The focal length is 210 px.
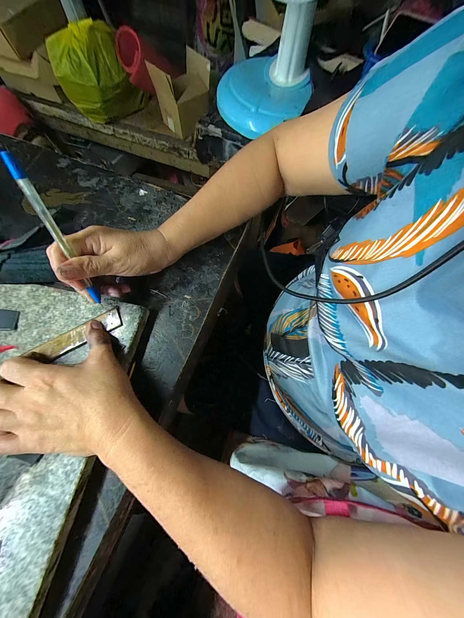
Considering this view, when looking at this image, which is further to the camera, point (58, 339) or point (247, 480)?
point (58, 339)

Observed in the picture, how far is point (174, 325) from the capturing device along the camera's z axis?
0.271 meters

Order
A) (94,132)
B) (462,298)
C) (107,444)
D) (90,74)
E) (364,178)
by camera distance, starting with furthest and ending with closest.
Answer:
(94,132) > (90,74) > (364,178) > (107,444) > (462,298)

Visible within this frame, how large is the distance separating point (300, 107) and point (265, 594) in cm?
78.4

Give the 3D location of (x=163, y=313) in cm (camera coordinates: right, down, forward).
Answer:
(-9.0, 0.5, 27.7)

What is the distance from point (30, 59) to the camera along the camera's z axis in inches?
26.59

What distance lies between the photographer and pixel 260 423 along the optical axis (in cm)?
39.1

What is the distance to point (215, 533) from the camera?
0.540ft

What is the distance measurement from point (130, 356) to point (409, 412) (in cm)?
27.4

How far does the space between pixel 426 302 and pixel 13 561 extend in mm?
407

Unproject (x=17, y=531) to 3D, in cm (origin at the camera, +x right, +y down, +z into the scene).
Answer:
(-19.1, 19.8, 18.7)

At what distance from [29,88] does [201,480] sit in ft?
4.597

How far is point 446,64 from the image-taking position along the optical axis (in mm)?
126

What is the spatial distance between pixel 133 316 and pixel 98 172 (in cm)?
28.2

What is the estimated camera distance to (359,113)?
0.179 m

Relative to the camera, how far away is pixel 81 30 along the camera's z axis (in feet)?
2.100

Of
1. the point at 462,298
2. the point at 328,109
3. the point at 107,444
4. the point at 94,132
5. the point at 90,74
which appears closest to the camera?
the point at 462,298

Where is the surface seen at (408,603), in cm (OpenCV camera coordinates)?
(10.1, 16.9, 12.0)

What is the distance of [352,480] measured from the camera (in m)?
0.307

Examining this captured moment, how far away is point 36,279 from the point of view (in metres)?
0.279

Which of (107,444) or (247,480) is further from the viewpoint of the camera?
(247,480)

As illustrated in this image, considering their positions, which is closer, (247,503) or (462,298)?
(462,298)

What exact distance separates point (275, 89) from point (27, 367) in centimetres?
73.2
